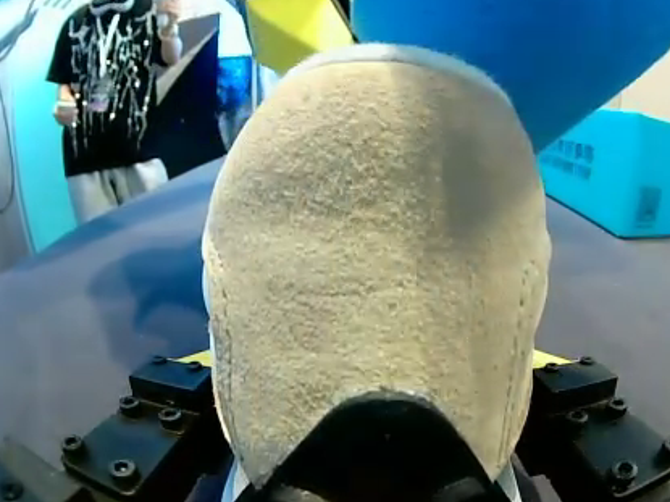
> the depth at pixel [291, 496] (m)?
0.047 m
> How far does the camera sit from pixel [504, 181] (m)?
0.052 m
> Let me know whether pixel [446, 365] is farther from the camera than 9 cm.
no
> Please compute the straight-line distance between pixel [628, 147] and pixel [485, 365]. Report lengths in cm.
36.5 cm
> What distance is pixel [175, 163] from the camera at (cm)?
174.5 cm
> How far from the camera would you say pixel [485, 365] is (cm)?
5.4 cm
